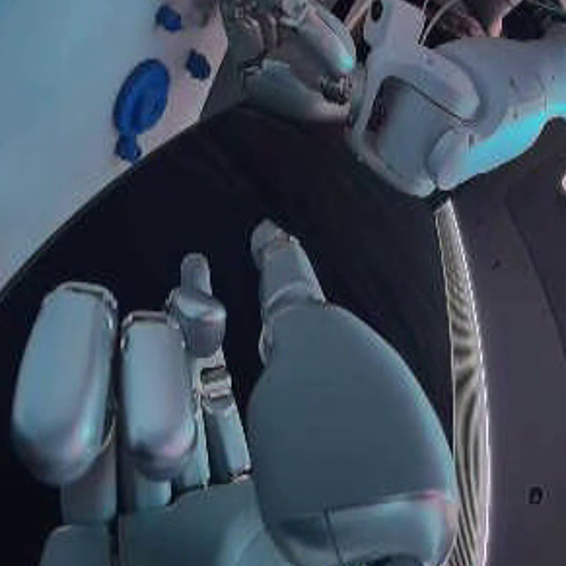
**Question:** Estimate the distance from the camera to pixel [205, 111]. Give it in metres.
**Answer:** 0.360 m

**Question:** From this vantage point, how far off is pixel [189, 84]? Give it in metres.
**Answer:** 0.265 m

**Question:** Tell me: pixel [76, 74] or pixel [74, 137], which is nearer the camera?
**Answer:** pixel [76, 74]

**Question:** How far off is pixel [154, 146] from whoever took this picture? Give it in metres.
**Answer:** 0.284 m

